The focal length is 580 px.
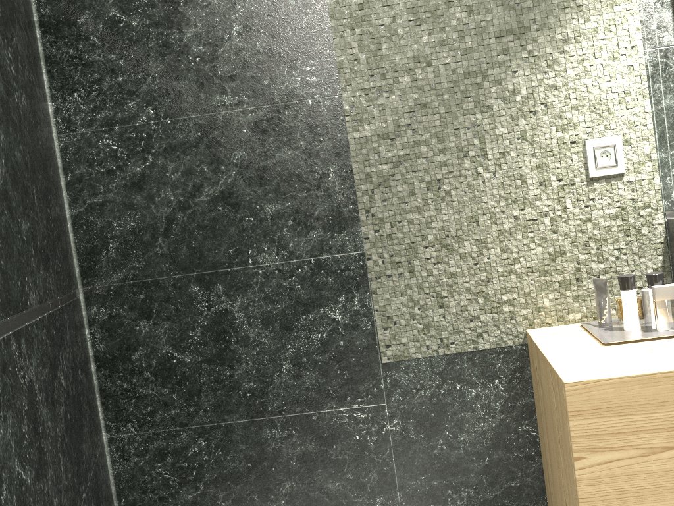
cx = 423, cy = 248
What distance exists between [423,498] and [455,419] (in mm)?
313

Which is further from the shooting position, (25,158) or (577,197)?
(577,197)

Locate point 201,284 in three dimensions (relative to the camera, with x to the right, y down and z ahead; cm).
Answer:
(-79, 13, 206)

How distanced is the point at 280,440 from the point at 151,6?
62.9 inches

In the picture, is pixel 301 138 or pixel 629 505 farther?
pixel 301 138

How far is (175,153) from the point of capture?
79.9 inches

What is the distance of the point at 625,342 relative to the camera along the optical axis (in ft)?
5.48

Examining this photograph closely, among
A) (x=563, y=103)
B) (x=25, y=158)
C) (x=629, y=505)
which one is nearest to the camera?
(x=629, y=505)

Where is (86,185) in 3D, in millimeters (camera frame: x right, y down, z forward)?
(-1199, -225, 2049)

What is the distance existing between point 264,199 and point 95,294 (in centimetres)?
71

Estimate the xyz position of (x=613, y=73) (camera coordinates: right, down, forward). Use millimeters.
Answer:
(650, -597, 1961)

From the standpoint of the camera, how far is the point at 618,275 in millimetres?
1999

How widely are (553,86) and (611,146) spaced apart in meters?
0.28

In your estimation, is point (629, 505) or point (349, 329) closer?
point (629, 505)

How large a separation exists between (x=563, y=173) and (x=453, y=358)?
0.75m

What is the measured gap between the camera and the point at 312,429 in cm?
207

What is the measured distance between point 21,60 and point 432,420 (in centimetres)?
171

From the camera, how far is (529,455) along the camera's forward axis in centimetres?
205

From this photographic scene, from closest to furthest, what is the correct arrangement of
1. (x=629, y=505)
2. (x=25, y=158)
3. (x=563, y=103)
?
(x=629, y=505) < (x=25, y=158) < (x=563, y=103)

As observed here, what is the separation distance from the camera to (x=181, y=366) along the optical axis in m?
2.07

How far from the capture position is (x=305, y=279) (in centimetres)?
204

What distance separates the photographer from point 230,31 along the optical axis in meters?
2.00

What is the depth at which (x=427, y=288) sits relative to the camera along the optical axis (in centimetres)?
203
